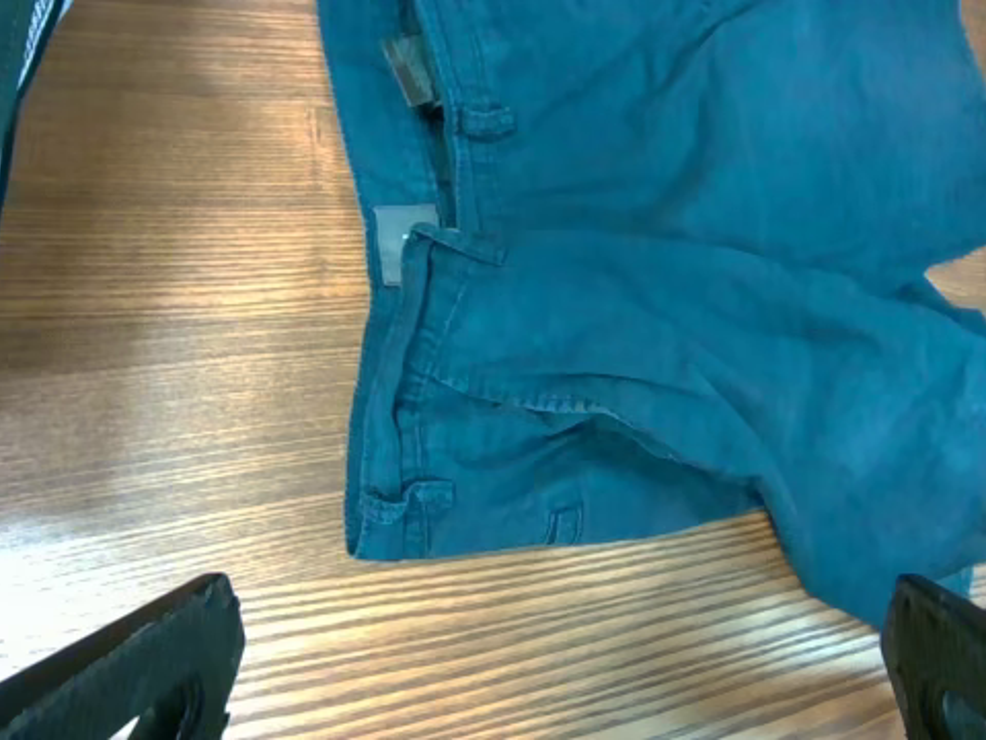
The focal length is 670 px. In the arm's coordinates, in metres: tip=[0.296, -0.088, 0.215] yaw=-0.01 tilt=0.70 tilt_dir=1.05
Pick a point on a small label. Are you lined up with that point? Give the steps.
Small label: pixel (395, 216)
Spot straight below the gripper: (390, 520)
Offset right in the image ≈ 0.003 m
Offset up in the image ≈ 0.139 m
Image right, in the arm's axes = (cos(yaw), sin(yaw)) = (cos(-0.01), sin(-0.01)) = (1.000, -0.010)
Image up, in the arm's axes = (-sin(yaw), cos(yaw)) = (0.010, 1.000)
Move = offset right × image right + offset up × image up = 0.003 × (1.000, -0.010) + 0.139 × (0.010, 1.000) = (0.004, 0.139) m
Goal = tip + move = (0.296, -0.088) + (0.004, 0.139) = (0.300, 0.051) m
Distance to move = √(0.004² + 0.139²) = 0.139 m
Lined up (within 0.02 m)? 0.139 ≥ 0.02, so no
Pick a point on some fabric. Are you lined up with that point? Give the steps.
Fabric: pixel (670, 352)
Spot straight below the gripper: (390, 520)
Offset right in the image ≈ 0.131 m
Offset up in the image ≈ 0.077 m
Image right, in the arm's axes = (cos(yaw), sin(yaw)) = (cos(-0.01), sin(-0.01)) = (1.000, -0.010)
Image up, in the arm's axes = (-sin(yaw), cos(yaw)) = (0.010, 1.000)
Move = offset right × image right + offset up × image up = 0.131 × (1.000, -0.010) + 0.077 × (0.010, 1.000) = (0.132, 0.076) m
Goal = tip + move = (0.296, -0.088) + (0.132, 0.076) = (0.428, -0.012) m
Distance to move = √(0.132² + 0.076²) = 0.152 m
Lined up (within 0.02 m)? 0.152 ≥ 0.02, so no
